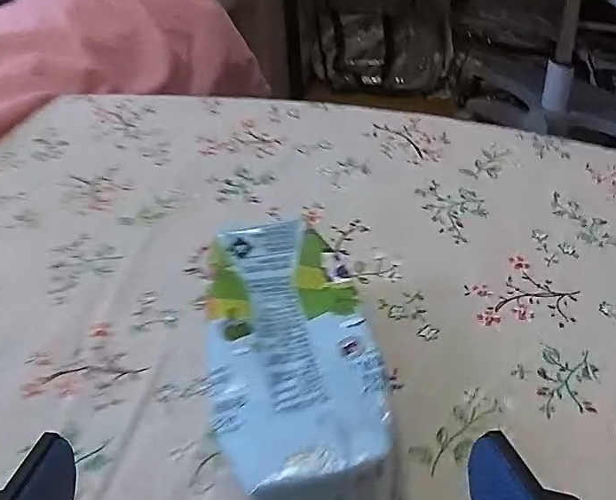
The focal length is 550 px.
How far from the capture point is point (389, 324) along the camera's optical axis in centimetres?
24.7

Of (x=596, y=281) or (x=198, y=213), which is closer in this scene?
(x=596, y=281)

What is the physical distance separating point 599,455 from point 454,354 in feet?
0.26

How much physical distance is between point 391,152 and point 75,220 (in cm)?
20.7

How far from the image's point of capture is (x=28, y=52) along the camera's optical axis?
1.555 ft

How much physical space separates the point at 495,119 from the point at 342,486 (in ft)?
3.54

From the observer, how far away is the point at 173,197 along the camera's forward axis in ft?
1.08

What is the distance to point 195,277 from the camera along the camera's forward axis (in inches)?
10.82

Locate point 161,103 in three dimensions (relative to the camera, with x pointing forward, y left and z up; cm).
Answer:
(42.3, 11.6, 12.1)

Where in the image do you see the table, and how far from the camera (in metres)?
(539, 283), 0.262 metres

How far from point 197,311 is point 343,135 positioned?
176 mm

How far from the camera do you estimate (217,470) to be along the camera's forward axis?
194 mm

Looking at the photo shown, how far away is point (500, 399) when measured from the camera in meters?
0.21

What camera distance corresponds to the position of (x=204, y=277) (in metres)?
0.28

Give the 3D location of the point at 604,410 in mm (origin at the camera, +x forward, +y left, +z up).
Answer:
(203, -128, -66)

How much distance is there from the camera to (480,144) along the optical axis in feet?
1.17

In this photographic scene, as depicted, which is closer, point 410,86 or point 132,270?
point 132,270

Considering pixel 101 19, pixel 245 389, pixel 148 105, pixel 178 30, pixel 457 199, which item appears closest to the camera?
pixel 245 389
